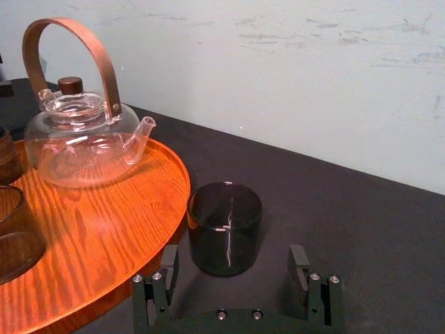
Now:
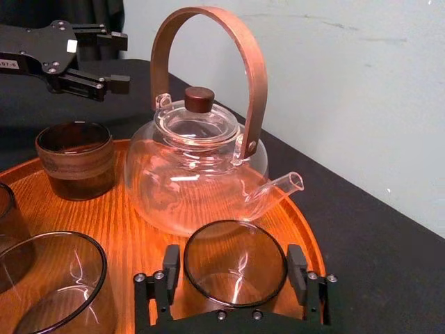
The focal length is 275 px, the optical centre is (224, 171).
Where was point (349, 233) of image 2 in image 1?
[213, 158]
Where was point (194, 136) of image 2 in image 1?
[75, 110]
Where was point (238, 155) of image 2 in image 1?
[108, 116]
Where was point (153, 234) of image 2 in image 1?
[64, 193]
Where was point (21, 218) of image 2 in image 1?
out of view
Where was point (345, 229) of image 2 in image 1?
[211, 157]
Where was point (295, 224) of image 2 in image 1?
[172, 160]
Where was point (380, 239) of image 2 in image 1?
[235, 156]
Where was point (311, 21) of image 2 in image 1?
[154, 18]
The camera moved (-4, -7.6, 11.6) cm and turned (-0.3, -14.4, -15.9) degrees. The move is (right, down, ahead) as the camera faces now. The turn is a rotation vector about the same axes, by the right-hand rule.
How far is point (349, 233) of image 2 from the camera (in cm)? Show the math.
Match in image 1: (213, 158)
Lens distortion: small
Without the rotation = (213, 158) rotated by (0.3, 14.4, 15.9) degrees = (286, 163)
Shift in y = 163 - 233 = -70 px
Pixels from centre = 163 - 171 = -8 px
Depth = (focal length * move down - pixels from centre * move ahead) / shift = (275 * (-7.6) - (-8) * 11.6) / (-70) = (-2090 - (-92.8)) / (-70) = -1997.2 / (-70) = 28.5 cm
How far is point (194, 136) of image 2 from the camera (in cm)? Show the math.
Match in image 1: (75, 110)
Lens distortion: small
Without the rotation = (75, 110) rotated by (0.3, 14.4, 15.9) degrees = (174, 88)
Shift in y = 88 - 136 = -48 px
Pixels from centre = 88 - 171 = -83 px
Depth = (focal length * move down - pixels from centre * move ahead) / shift = (275 * (-7.6) - (-83) * 11.6) / (-48) = (-2090 - (-962.8)) / (-48) = -1127.2 / (-48) = 23.5 cm
